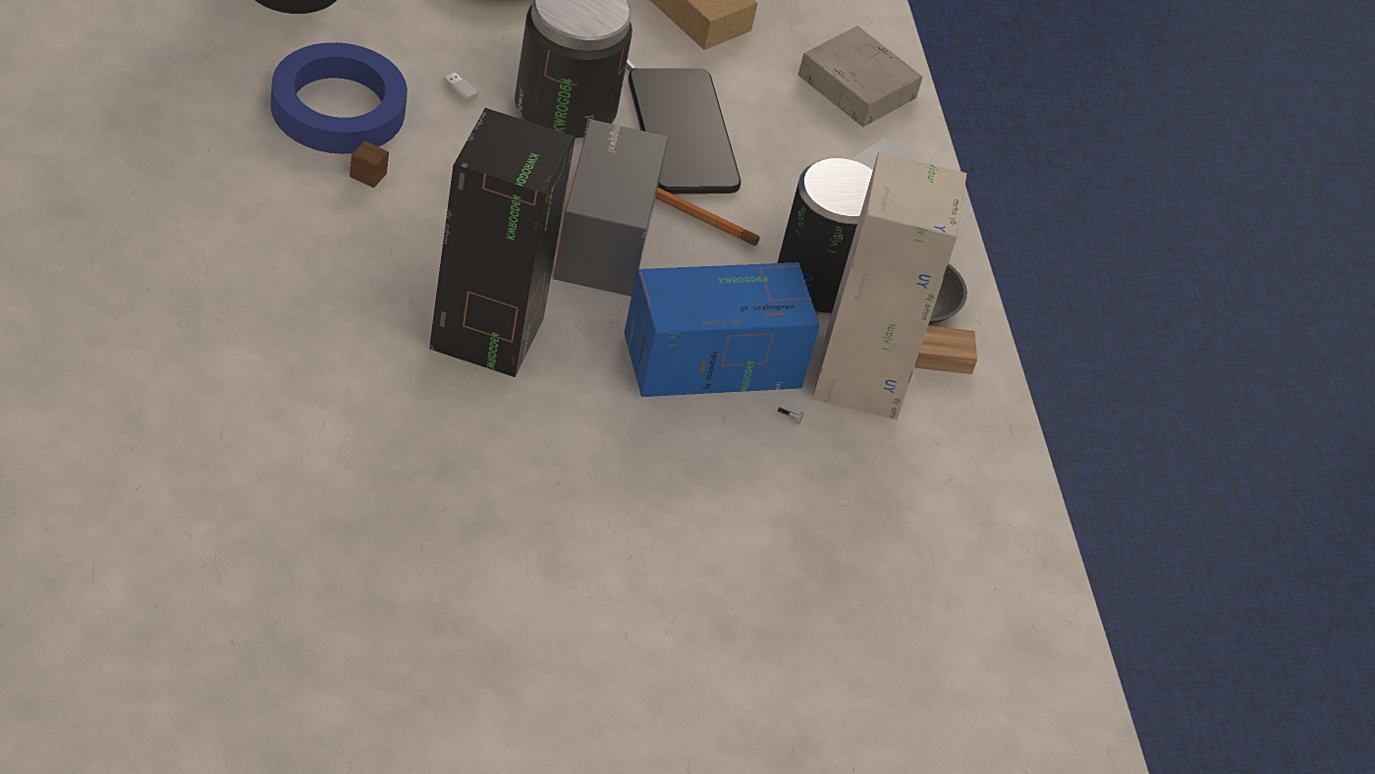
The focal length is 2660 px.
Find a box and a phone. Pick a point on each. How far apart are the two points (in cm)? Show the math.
Box: at (610, 207), depth ≈ 208.9 cm
Phone: at (687, 128), depth ≈ 227.1 cm
Difference across the image ≈ 10.0 cm
Depth difference = 227.1 - 208.9 = 18.2 cm
Total distance = √(difference across the image² + depth difference²) = √(10.0² + 18.2²) = 20.8 cm
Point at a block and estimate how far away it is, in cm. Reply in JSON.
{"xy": [368, 164], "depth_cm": 215.5}
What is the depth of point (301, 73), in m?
2.224
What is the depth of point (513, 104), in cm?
226.8
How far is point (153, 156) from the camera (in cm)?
215.5
